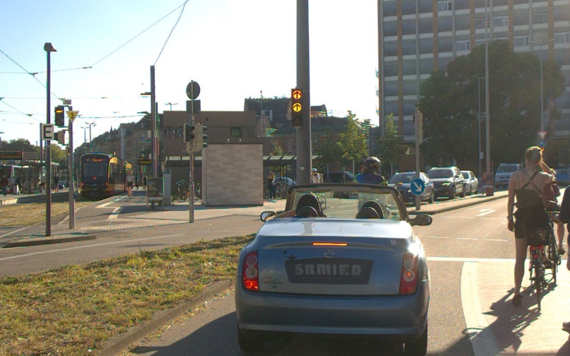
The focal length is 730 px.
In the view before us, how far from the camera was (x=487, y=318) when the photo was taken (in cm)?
772

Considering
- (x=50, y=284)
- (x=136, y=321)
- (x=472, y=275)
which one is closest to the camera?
(x=136, y=321)

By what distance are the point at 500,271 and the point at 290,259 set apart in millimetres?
6510

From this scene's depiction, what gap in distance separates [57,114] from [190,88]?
22.3 ft

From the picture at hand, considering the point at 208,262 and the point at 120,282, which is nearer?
the point at 120,282

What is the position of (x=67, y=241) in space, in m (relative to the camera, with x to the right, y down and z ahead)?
(-5.35, 1.49, 18.24)

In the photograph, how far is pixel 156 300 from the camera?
8113 millimetres

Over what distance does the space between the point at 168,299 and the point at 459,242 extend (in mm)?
9326

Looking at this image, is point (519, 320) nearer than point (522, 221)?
Yes

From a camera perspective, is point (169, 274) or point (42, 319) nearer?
point (42, 319)

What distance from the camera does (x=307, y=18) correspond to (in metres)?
16.5

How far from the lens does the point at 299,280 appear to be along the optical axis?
5573 mm

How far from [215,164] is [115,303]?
26.8 m

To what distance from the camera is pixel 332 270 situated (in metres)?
5.88

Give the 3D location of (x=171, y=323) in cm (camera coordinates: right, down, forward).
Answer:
(-113, 139, 735)

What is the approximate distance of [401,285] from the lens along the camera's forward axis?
18.9 feet

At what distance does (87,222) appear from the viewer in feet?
83.0

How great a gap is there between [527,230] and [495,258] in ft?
15.6

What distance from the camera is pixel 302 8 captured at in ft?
53.9

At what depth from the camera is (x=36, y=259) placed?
13811 mm

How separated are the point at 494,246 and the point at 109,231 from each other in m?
11.2

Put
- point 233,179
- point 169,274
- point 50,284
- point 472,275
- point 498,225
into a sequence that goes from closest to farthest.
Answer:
point 50,284, point 169,274, point 472,275, point 498,225, point 233,179

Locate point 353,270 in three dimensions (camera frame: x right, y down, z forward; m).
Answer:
(0.56, 0.72, 5.87)
